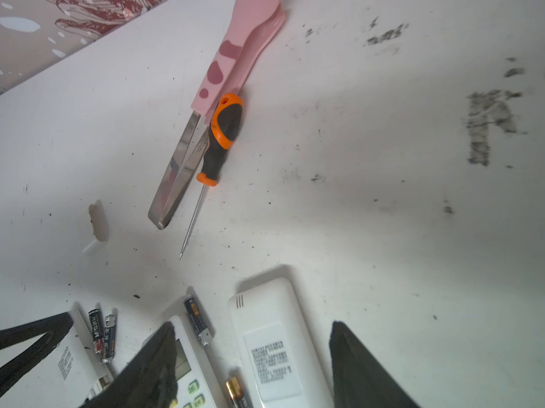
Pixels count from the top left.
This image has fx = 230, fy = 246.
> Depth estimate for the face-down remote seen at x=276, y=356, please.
Roughly 164 millimetres
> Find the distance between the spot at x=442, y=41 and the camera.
Roughly 170 millimetres
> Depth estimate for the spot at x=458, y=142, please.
Roughly 159 millimetres
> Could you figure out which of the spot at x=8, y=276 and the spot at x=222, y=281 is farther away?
The spot at x=8, y=276
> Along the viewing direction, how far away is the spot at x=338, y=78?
Roughly 193 millimetres
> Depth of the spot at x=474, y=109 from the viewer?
Roughly 158 millimetres
